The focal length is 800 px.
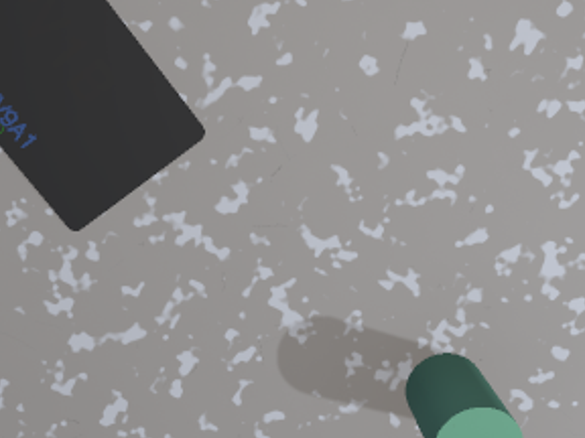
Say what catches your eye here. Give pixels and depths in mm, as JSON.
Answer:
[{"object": "cylinder", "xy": [462, 416], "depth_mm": 241}, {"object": "card", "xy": [49, 69], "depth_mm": 237}]

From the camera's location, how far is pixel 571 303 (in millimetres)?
275

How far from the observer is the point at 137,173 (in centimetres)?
24.8

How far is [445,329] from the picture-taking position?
273 mm

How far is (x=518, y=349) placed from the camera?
0.910 feet

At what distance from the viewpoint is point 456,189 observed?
0.260m
